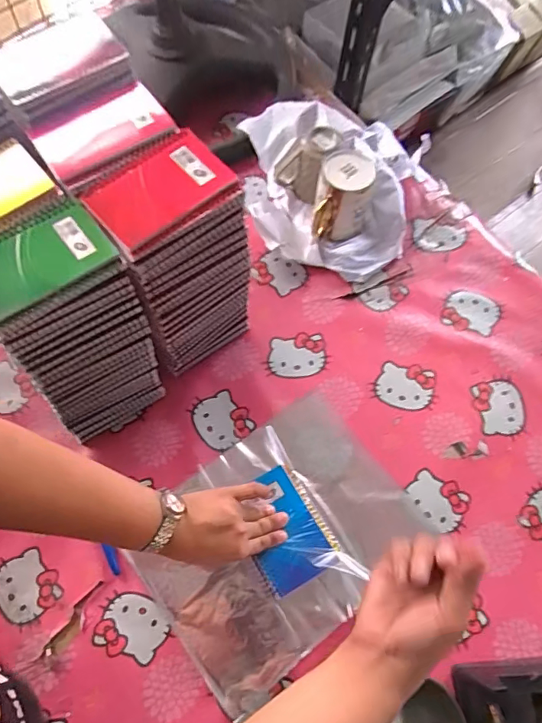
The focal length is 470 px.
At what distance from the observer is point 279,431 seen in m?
0.617

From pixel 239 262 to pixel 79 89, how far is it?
23.4cm

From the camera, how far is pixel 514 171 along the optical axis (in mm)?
1296

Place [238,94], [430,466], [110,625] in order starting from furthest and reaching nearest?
[238,94], [430,466], [110,625]

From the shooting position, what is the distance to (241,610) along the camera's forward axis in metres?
0.524

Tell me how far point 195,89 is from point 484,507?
31.86 inches

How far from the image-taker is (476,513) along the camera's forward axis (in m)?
0.580

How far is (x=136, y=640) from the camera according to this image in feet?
1.624

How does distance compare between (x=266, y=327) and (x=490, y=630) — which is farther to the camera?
(x=266, y=327)

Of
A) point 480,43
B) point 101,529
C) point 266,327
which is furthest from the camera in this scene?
point 480,43

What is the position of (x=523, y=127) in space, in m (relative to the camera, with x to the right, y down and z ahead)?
(0.636, -0.569, 1.306)

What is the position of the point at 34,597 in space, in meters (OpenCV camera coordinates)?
(-0.286, 0.285, 0.513)

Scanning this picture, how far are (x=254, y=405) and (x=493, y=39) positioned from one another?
3.315 feet

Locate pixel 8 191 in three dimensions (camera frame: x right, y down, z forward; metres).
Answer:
(-0.340, -0.209, 0.637)

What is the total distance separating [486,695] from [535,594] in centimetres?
16.6

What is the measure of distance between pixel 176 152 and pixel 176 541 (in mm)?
385

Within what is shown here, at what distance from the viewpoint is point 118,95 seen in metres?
0.558

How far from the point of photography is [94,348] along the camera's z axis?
49.2 centimetres

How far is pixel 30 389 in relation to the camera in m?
0.640

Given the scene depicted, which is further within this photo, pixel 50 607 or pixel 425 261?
pixel 425 261

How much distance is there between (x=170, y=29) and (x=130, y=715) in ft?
3.210

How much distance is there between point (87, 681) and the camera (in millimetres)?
470

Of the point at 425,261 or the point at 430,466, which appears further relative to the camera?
the point at 425,261
